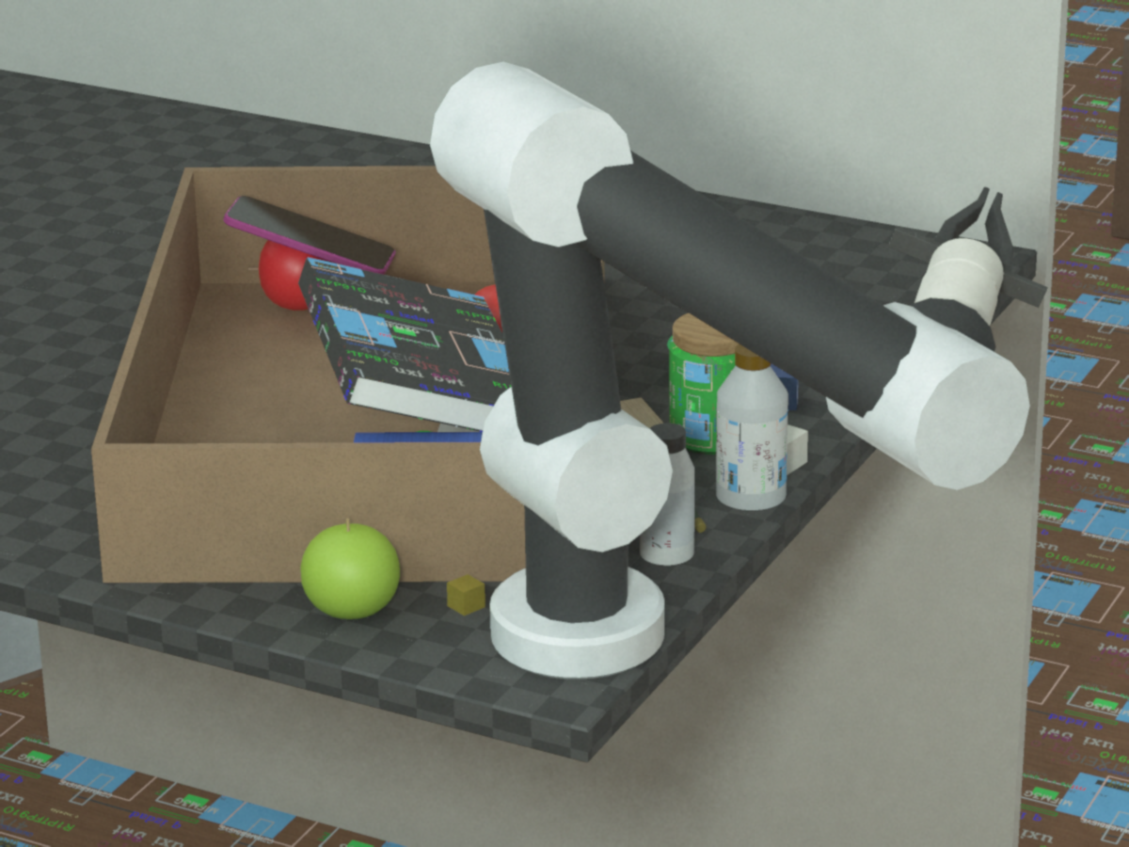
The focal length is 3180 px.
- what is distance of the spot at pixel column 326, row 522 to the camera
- Approx. 253 centimetres
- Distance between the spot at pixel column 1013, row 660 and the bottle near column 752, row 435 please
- Approx. 83 centimetres
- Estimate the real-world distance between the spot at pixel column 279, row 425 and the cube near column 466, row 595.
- Approx. 38 centimetres
